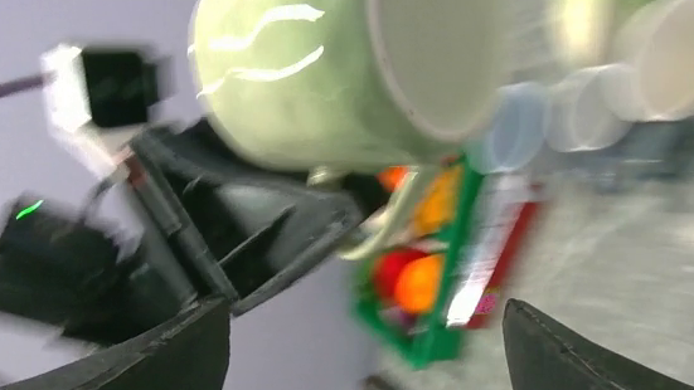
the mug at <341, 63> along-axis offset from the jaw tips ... 2.0 in
